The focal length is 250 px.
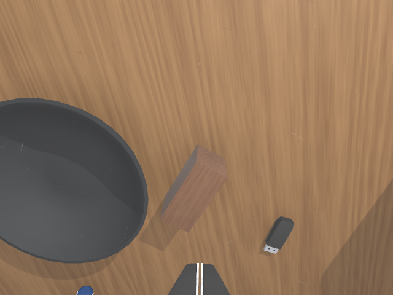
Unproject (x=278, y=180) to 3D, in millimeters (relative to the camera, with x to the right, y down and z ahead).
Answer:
(81, 32, 248)

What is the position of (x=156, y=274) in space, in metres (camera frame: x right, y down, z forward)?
(-0.047, 0.151, 0.301)

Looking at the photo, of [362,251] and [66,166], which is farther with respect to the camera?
[362,251]

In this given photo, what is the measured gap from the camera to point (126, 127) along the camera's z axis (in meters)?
0.231

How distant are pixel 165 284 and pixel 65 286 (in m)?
0.126

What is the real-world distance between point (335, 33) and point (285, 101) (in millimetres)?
62

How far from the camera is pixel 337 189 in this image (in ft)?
0.821

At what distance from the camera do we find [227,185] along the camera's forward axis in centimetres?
25.2

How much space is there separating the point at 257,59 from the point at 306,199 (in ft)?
0.481

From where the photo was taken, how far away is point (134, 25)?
0.198m

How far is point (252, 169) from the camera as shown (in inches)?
9.61

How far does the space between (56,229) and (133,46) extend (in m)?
0.191

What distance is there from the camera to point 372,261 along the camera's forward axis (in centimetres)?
28.5

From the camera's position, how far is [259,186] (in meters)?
0.251

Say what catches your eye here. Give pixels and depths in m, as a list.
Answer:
- bowl (66, 183): 0.251 m
- plug (278, 234): 0.262 m
- block (194, 189): 0.210 m

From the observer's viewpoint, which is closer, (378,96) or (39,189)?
(378,96)

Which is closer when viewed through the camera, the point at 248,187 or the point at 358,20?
the point at 358,20

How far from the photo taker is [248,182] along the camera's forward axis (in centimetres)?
25.0
